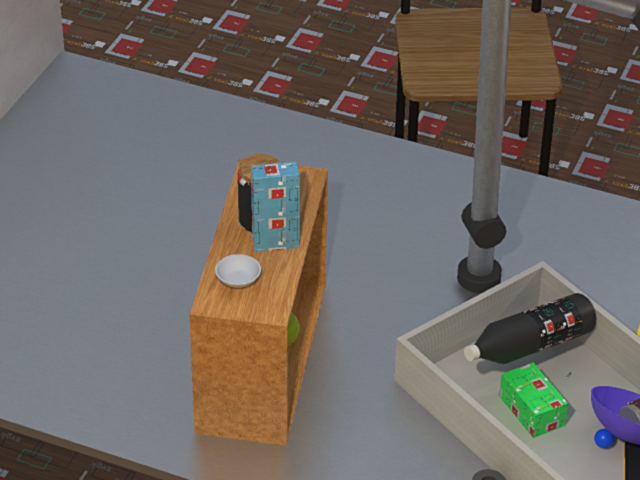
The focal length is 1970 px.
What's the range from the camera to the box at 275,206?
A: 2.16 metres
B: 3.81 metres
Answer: B: 3.81 metres
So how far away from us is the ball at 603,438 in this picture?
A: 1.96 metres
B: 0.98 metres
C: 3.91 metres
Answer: C: 3.91 metres
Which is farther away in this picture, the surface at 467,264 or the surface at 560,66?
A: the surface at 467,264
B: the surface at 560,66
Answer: B: the surface at 560,66
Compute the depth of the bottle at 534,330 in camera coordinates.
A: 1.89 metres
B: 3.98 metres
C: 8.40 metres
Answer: B: 3.98 metres
